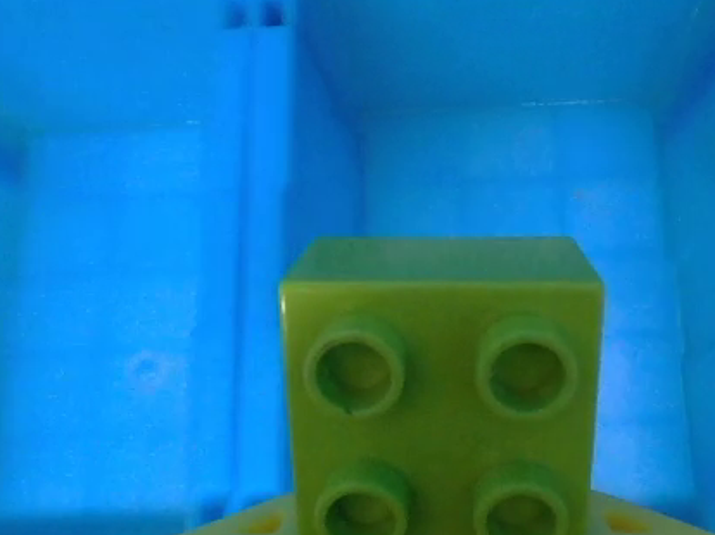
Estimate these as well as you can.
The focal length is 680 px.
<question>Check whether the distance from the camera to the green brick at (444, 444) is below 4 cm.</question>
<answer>No.</answer>
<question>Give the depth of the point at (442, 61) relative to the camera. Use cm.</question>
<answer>25.8 cm.</answer>
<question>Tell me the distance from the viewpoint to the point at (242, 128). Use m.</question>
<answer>0.186 m.</answer>
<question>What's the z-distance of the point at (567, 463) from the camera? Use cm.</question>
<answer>6.4 cm.</answer>
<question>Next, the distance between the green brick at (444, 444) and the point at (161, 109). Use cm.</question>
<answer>26.2 cm.</answer>
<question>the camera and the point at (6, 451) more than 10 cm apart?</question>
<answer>Yes.</answer>
